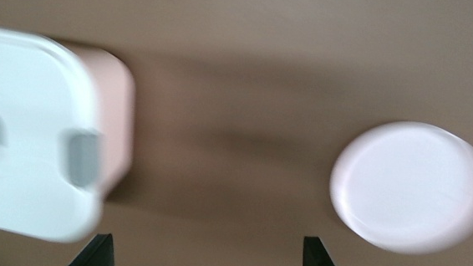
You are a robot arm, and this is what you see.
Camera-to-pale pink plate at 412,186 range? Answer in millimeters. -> Roughly 447 mm.
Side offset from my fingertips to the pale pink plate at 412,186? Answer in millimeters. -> Right 263 mm.
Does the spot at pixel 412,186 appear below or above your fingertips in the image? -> Above.
